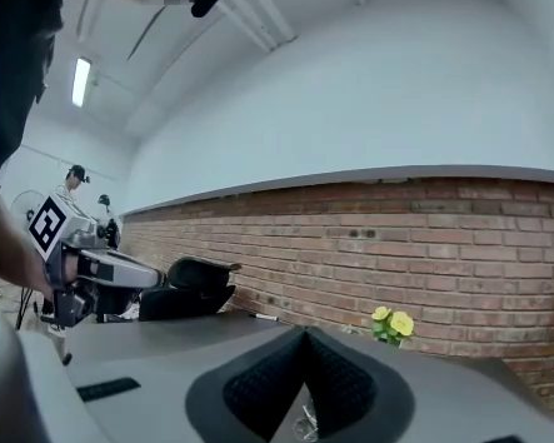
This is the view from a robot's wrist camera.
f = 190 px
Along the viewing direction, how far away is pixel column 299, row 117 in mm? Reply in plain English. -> The camera is 919 mm from pixel column 299, row 117.
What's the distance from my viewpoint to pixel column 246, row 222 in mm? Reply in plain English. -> Approximately 1138 mm.
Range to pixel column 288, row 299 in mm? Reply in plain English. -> Roughly 845 mm.
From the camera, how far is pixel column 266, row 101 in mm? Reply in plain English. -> Estimated at 1128 mm.
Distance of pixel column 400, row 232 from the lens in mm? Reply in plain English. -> It's about 628 mm away.
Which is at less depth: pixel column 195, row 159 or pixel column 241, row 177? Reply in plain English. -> Pixel column 241, row 177 is the nearer one.
